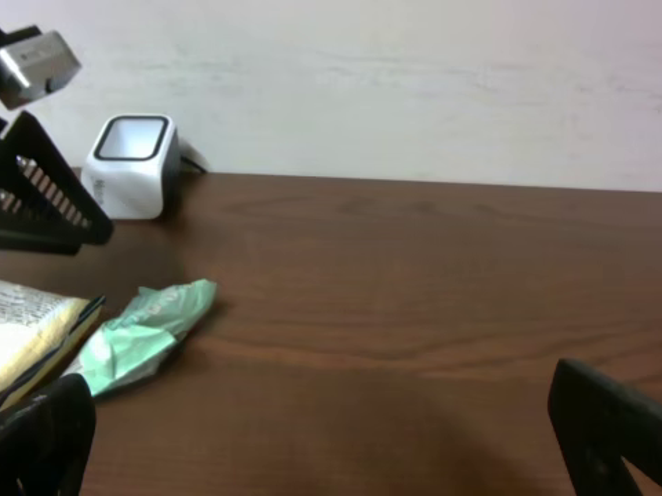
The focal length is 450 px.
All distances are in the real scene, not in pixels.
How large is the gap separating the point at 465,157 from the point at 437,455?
15.95 inches

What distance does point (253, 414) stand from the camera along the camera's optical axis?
0.279 m

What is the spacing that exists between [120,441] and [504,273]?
0.340m

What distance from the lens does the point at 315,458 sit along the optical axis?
0.256 meters

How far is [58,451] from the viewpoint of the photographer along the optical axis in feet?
0.258

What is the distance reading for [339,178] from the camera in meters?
0.596

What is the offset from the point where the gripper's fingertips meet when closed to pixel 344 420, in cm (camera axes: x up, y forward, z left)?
(-7.3, 18.3, -1.2)

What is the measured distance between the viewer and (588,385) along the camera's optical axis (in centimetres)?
8.4

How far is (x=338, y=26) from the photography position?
50.2 centimetres

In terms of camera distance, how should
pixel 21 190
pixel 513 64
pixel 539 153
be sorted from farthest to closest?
pixel 539 153, pixel 513 64, pixel 21 190

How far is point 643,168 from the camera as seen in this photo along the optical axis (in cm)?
57.3

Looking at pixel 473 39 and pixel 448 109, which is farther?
pixel 448 109

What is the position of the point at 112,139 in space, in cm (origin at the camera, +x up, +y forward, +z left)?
(12.1, 48.7, 24.4)

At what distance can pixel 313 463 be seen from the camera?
25.3 centimetres

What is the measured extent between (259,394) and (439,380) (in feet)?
0.399

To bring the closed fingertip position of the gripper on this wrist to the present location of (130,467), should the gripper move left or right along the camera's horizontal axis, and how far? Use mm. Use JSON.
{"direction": "left", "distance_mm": 108}

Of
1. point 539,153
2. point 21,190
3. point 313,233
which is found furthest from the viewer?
point 539,153

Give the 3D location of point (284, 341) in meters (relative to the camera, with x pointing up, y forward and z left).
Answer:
(-0.070, 0.335, 0.035)

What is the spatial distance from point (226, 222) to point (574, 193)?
437 mm

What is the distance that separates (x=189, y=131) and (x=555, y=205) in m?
0.464

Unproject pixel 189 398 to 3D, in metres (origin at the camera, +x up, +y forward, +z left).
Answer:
(-0.098, 0.287, 0.092)

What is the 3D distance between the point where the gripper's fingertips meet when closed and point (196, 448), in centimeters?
19.6

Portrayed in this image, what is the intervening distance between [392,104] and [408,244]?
0.625 ft

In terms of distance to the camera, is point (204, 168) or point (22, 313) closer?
point (22, 313)

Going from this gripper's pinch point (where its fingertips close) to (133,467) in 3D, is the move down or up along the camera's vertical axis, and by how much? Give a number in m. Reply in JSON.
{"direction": "down", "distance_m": 0.089}

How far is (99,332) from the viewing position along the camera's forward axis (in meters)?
0.285

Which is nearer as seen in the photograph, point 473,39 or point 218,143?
point 473,39
